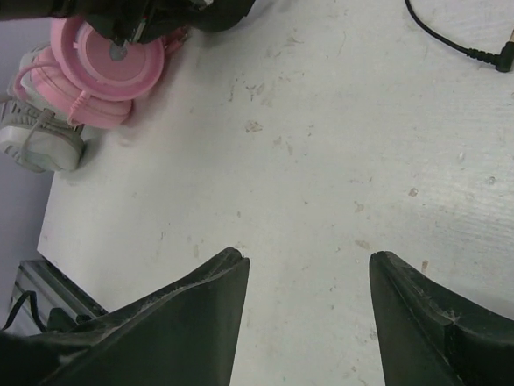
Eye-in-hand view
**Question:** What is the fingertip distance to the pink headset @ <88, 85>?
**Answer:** 14 inches

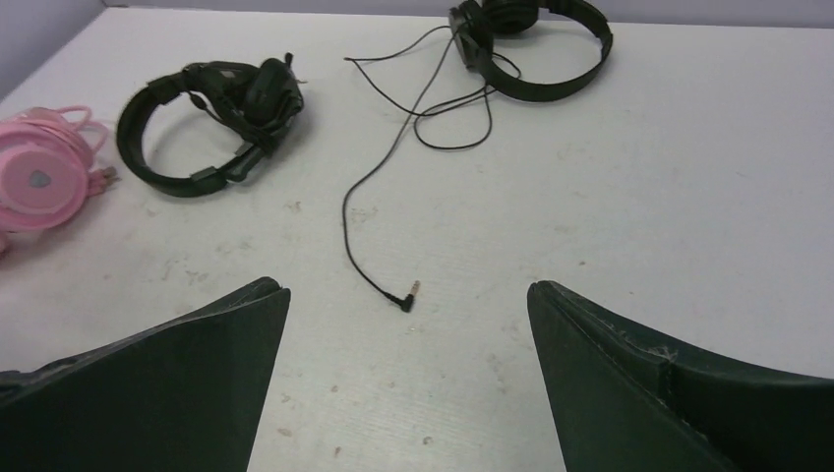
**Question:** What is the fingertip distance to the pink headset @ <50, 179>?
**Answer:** 17 inches

